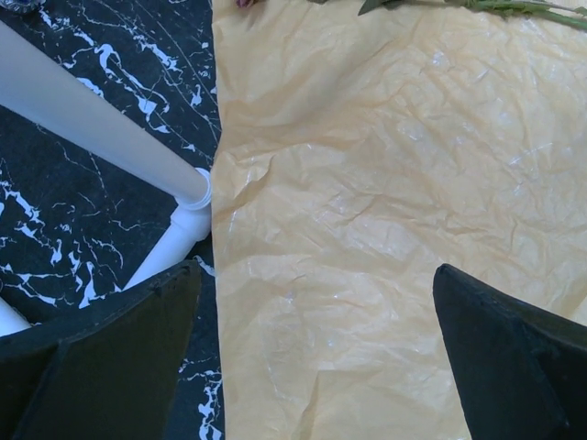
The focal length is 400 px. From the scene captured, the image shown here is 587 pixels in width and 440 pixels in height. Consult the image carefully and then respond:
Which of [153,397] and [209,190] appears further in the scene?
[209,190]

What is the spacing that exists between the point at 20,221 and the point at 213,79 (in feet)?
0.728

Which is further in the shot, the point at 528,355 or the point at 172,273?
the point at 172,273

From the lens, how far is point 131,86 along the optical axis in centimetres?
38.9

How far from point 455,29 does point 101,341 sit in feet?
1.228

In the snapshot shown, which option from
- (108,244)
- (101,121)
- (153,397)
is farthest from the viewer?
(108,244)

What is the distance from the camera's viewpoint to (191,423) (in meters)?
0.324

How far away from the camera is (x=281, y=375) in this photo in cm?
31.8

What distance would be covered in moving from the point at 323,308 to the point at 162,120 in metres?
0.227

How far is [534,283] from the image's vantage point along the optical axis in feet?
0.971

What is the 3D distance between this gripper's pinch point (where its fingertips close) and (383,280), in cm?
18.0

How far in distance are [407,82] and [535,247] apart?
0.175 metres

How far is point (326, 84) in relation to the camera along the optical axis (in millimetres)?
354

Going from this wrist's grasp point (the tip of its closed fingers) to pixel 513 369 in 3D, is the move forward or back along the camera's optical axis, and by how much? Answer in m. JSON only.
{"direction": "back", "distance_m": 0.064}

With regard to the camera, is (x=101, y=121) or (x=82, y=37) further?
(x=82, y=37)

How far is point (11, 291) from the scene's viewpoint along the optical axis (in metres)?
0.371

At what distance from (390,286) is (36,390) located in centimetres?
27.5

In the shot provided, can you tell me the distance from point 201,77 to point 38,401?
0.354 metres

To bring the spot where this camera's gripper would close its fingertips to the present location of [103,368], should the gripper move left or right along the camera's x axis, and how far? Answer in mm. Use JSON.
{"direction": "left", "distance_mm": 49}

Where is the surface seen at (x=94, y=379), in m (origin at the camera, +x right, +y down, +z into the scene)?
(-0.041, 0.033, 0.084)

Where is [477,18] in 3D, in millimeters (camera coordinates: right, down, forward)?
(165, -181, 343)

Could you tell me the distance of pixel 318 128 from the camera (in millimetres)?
342

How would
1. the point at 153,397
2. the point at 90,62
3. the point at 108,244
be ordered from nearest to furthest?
the point at 153,397, the point at 108,244, the point at 90,62

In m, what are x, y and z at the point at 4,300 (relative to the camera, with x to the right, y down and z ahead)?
(-0.257, 0.072, 0.367)

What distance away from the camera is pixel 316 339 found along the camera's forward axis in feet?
1.043

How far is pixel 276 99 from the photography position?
1.175 ft

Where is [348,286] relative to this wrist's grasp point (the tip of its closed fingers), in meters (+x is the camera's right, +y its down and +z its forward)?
(0.037, 0.035, 0.171)
